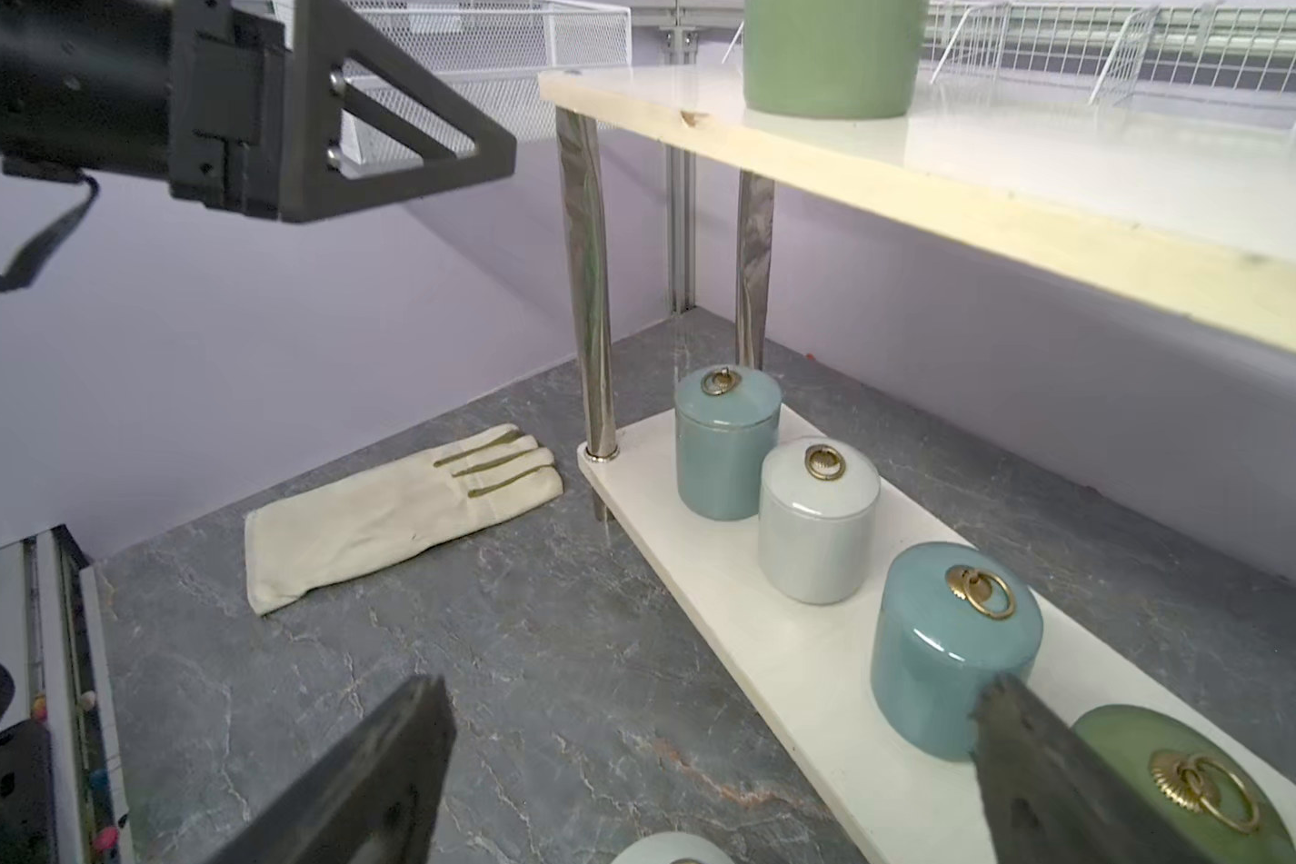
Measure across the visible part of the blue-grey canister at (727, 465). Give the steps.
Actual size ≈ 10.9 cm
Edges: (727, 365), (727, 520)
Size in pixels = 520 − 365 = 155 px
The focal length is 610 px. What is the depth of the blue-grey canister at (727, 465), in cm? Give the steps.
Distance from the camera = focal length × actual size ÷ size in pixels = 610 × 10.9 ÷ 155 = 42.9 cm
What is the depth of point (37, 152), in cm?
17.2
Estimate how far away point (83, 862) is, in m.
0.335
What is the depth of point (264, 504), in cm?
56.4
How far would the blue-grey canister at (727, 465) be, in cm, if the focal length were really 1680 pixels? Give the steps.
Distance from the camera = focal length × actual size ÷ size in pixels = 1680 × 10.9 ÷ 155 = 118.1 cm
